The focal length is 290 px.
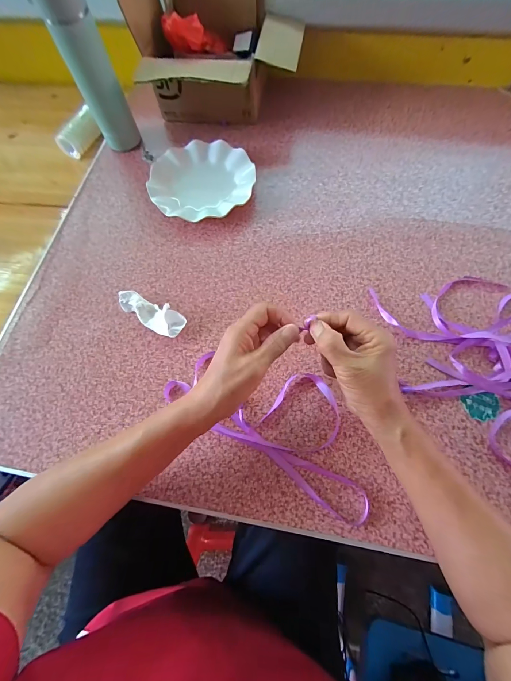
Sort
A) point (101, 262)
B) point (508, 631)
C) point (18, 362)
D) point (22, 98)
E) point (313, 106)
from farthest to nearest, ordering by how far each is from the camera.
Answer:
point (22, 98), point (313, 106), point (101, 262), point (18, 362), point (508, 631)

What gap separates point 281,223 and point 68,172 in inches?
18.55

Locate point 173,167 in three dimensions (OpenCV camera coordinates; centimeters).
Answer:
(-14.7, -31.0, 51.4)

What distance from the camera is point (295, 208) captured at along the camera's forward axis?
492 millimetres

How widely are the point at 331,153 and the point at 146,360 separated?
1.628ft

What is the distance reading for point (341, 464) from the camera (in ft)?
1.118

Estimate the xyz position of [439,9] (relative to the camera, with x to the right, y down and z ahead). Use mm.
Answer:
(407, -732, 636)

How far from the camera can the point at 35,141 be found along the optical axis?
0.620 meters

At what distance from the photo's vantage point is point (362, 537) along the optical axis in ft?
1.018

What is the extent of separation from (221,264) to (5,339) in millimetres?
334

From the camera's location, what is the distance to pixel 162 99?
0.544m

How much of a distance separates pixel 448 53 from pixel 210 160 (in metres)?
0.502

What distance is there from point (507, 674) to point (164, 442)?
12.67 inches

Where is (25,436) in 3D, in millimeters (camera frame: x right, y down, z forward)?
(-296, 123, 369)

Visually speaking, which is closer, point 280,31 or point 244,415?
point 244,415

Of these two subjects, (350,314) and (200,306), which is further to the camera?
(200,306)

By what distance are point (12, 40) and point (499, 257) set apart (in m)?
1.223

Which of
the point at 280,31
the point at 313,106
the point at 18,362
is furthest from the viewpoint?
the point at 313,106

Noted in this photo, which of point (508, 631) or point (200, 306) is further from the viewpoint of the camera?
point (200, 306)

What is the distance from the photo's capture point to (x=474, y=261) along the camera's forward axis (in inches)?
17.11

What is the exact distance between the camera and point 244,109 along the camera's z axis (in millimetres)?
542

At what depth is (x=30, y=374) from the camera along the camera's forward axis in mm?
398

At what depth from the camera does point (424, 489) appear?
0.269 m
